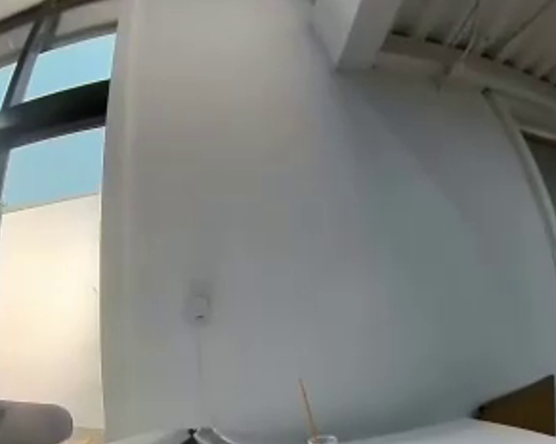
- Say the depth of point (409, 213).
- 4.2 ft
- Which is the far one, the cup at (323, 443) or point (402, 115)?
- point (402, 115)
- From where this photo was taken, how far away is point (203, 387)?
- 2.8 ft
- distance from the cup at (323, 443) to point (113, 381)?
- 2.4 ft
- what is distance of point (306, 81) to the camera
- 4.9 ft
